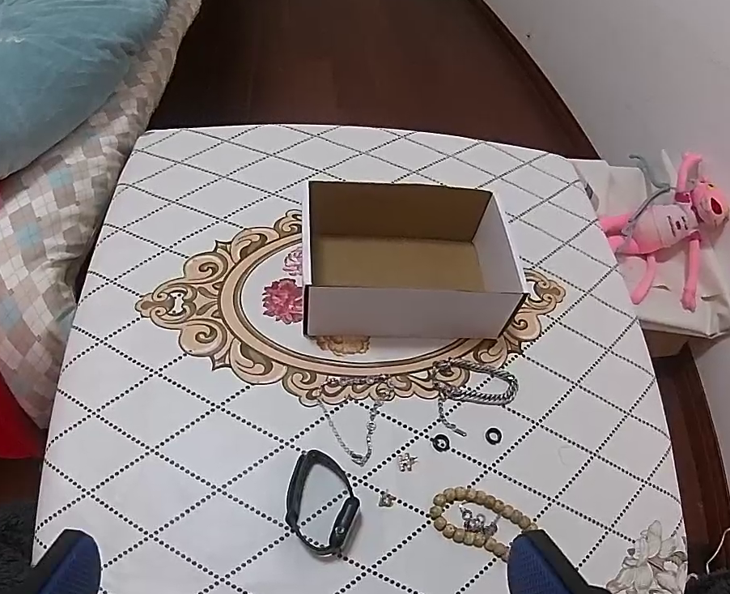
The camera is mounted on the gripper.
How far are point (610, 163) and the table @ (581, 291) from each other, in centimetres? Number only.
95.8
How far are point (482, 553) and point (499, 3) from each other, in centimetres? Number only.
214.9
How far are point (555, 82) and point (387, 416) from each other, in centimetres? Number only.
152.8
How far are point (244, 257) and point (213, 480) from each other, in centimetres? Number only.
21.3
